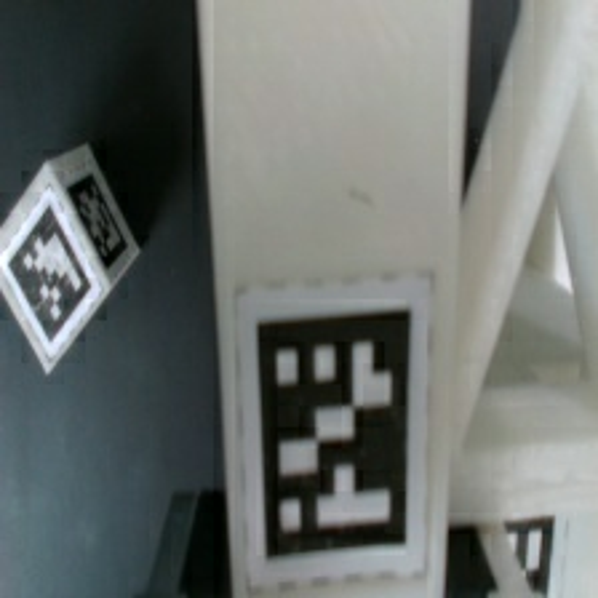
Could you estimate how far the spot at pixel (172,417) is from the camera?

7 inches.

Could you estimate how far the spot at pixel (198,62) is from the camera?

6 inches.

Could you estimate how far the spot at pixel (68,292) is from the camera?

6 inches.

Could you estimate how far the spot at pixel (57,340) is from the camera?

6 inches.

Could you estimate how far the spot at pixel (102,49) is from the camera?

6 inches.

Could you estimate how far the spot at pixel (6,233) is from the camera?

6 inches.

